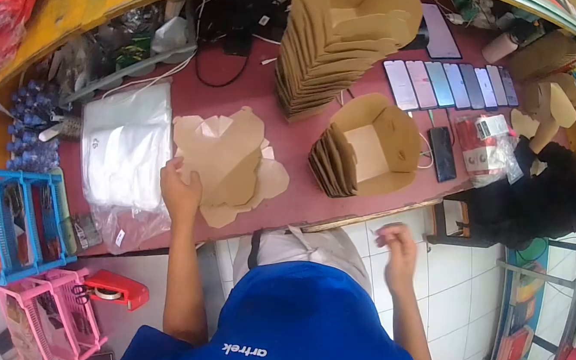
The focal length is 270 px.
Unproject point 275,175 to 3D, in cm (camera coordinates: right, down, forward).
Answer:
(-3.2, -1.1, 66.7)

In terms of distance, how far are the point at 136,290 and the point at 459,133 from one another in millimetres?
1079

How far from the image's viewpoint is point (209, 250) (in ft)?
4.241

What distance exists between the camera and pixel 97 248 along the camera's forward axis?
0.633m

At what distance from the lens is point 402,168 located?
375mm

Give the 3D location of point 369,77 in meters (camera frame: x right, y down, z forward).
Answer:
(0.244, -0.305, 0.723)

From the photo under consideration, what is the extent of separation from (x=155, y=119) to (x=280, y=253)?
0.487m

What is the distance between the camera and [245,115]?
0.664 metres

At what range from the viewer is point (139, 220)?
654 mm

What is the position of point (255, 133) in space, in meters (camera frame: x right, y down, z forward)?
(-0.083, -0.119, 0.664)

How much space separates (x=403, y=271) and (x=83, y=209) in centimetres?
86.6

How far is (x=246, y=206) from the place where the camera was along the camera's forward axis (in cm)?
67.0

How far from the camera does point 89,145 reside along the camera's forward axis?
61.9 centimetres

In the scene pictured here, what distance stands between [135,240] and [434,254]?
162.2 centimetres

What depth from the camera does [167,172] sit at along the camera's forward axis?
50.1 cm

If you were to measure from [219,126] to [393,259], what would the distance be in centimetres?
51.2

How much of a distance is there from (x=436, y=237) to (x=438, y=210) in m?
0.173

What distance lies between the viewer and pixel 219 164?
0.656 meters
